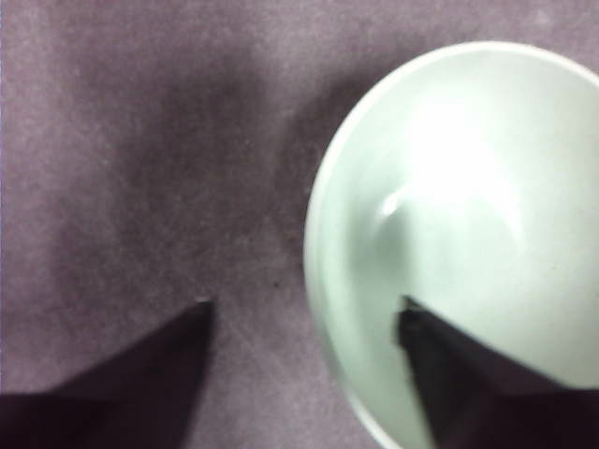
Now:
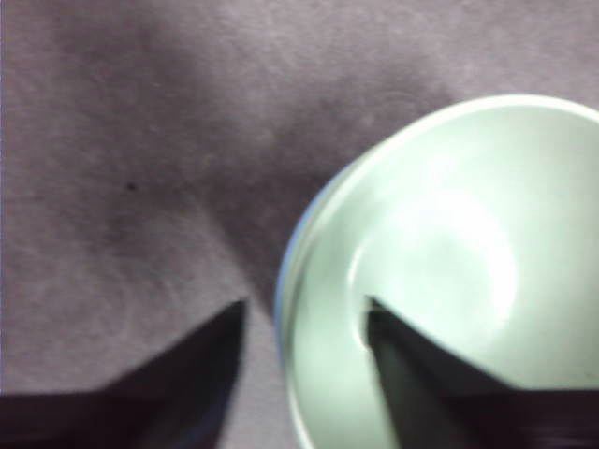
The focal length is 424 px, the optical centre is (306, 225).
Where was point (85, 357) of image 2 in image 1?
hidden
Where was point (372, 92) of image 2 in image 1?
out of view
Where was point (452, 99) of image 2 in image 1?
out of view
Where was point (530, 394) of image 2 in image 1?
on the gripper
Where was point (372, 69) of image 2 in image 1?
out of view
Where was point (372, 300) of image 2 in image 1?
on the gripper
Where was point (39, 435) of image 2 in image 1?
on the gripper
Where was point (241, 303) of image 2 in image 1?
on the gripper
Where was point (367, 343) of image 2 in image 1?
on the gripper
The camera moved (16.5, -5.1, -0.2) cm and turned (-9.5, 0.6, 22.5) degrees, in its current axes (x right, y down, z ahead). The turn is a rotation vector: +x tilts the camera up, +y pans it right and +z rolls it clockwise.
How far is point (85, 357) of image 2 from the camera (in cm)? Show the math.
In image 1: hidden, so can't triangulate
Depth by eye ≈ 18.5 cm
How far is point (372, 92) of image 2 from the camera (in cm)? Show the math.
In image 1: out of view, so can't triangulate
Depth by eye ≈ 21.6 cm
